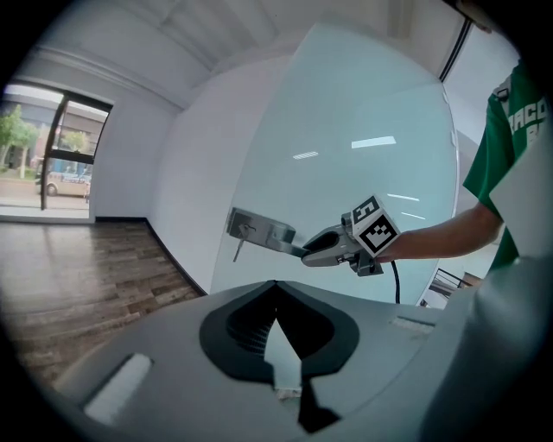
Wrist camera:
Prompt: Next, the distance between the spot at (184, 208) and the lever handle at pixel (259, 231).
1: 59 cm 2: 13 cm 3: 124 cm 4: 28 cm
Response: 3: 124 cm

Prompt: Quick one: depth of the spot at (187, 144)?
1: 48 cm 2: 195 cm 3: 77 cm 4: 122 cm
Response: 4: 122 cm

Prompt: The spot at (183, 238) or the lever handle at pixel (259, 231): which one is nearer the camera?
1: the lever handle at pixel (259, 231) 2: the spot at (183, 238)
Response: 1: the lever handle at pixel (259, 231)

Prompt: Give an estimate of the distance between the spot at (330, 249) and the spot at (320, 263).
1: 2 cm 2: 7 cm 3: 3 cm 4: 15 cm
Response: 3: 3 cm

Prompt: Need depth of the spot at (205, 210) from the camera.
1: 32 cm 2: 101 cm 3: 180 cm 4: 57 cm
Response: 2: 101 cm

